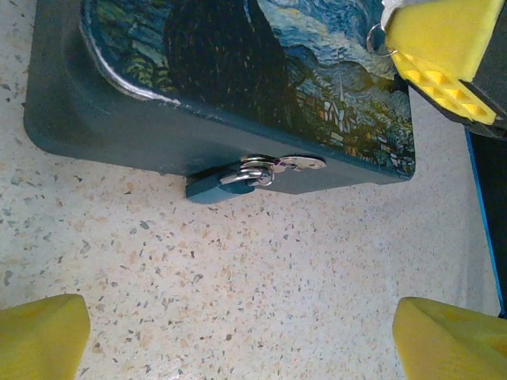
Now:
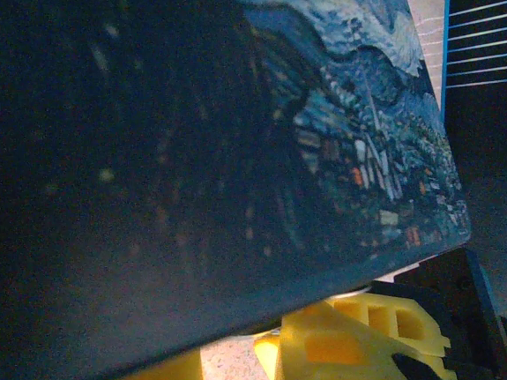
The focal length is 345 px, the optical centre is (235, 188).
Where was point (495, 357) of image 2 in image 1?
out of view
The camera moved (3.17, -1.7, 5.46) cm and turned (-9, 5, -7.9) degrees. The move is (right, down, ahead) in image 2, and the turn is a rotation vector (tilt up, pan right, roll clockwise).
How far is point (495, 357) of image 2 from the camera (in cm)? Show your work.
Same point in image 1: out of view, so can't triangulate
Depth by eye ≈ 12.7 cm
